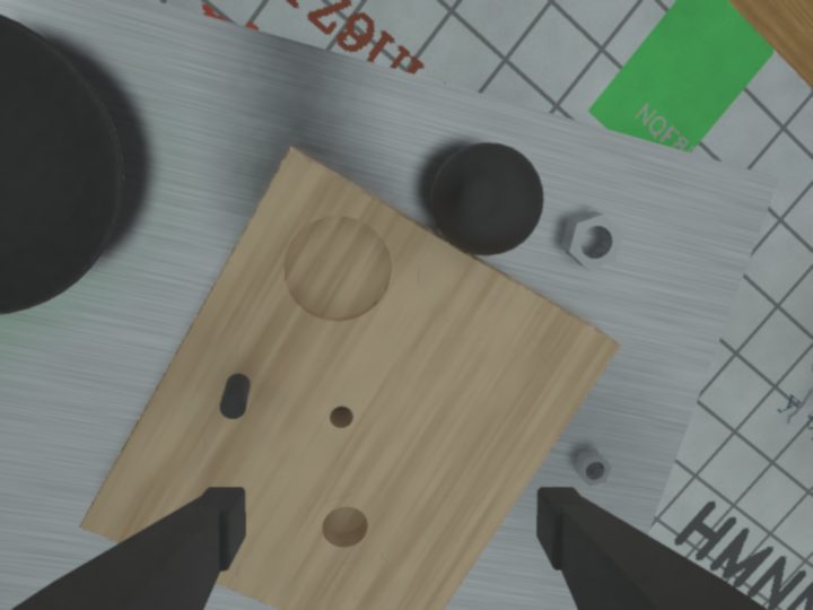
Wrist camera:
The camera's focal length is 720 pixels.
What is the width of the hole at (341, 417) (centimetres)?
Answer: 0.9 cm.
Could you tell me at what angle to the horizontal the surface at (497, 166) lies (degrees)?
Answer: 40°.
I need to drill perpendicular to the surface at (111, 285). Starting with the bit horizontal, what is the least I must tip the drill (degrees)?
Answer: 90°.
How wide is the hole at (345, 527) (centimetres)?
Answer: 1.8 cm.
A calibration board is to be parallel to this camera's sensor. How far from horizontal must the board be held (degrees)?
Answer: 17°.
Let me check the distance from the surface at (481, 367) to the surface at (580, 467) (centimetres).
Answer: 7.1 cm.
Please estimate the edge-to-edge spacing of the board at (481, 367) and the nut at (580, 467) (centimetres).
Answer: 2.3 cm.
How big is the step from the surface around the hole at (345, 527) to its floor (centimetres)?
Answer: 1.0 cm.
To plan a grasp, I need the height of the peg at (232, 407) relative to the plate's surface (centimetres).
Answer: 2.1 cm.
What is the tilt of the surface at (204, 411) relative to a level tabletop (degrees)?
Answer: 0°.
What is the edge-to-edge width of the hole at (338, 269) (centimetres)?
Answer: 3.8 cm.
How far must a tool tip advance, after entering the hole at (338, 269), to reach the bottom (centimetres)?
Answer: 0.5 cm.
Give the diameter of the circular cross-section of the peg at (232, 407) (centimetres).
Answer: 0.9 cm.
